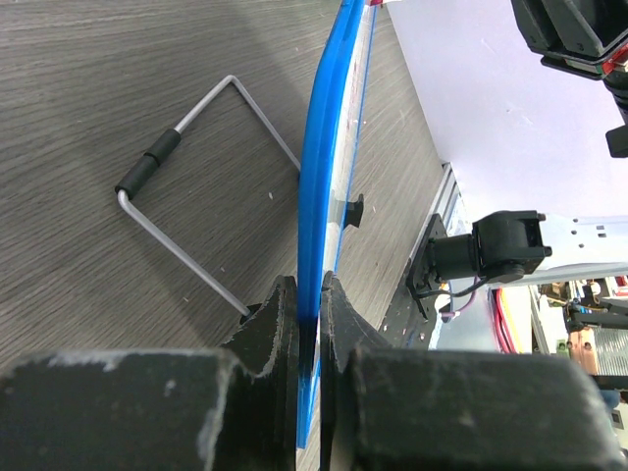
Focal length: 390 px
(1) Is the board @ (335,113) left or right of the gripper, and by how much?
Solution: right 0.3in
